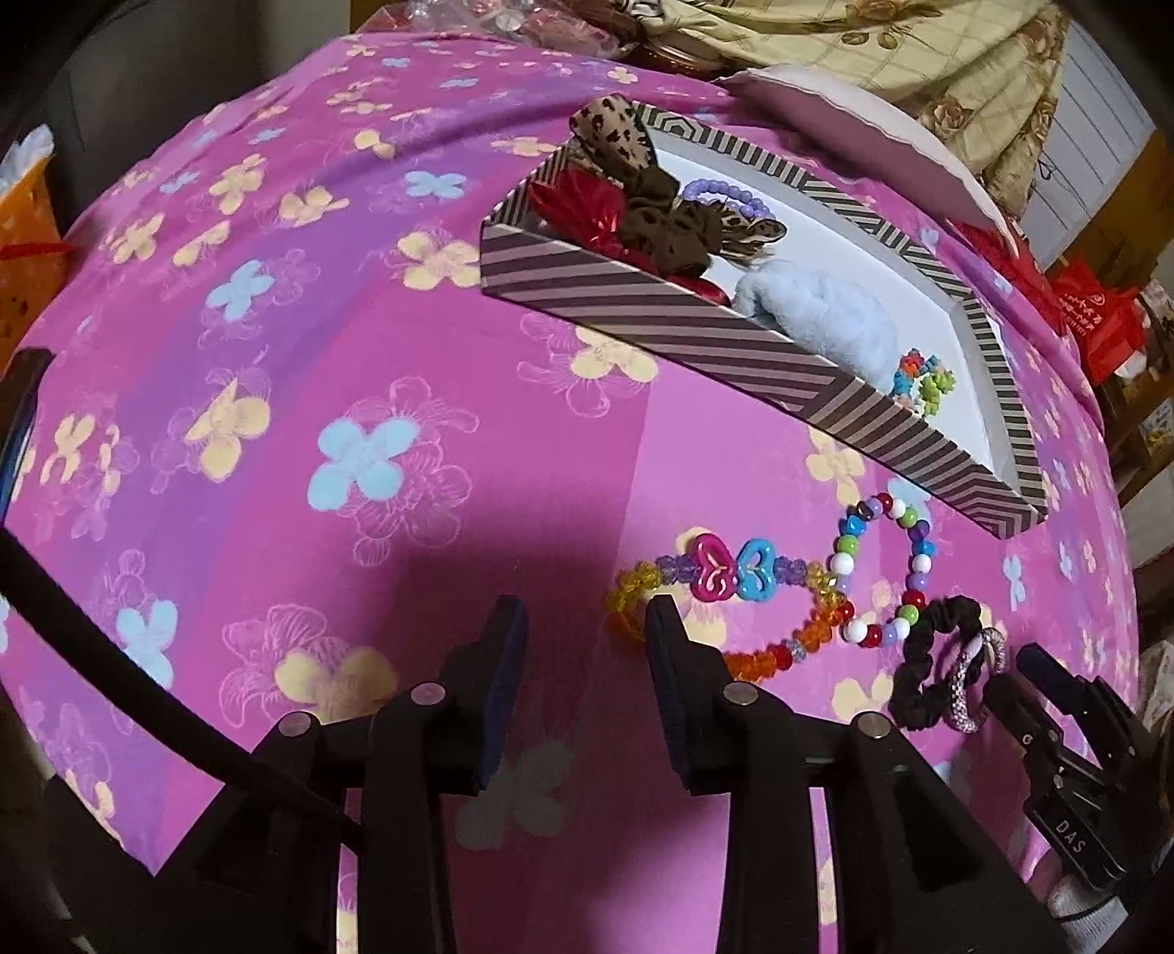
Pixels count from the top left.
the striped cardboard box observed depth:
157 mm
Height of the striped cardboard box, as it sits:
35 mm
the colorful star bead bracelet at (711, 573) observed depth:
144 mm
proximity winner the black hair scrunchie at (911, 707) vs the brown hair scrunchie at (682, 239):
the black hair scrunchie
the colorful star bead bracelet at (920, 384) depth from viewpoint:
223 mm
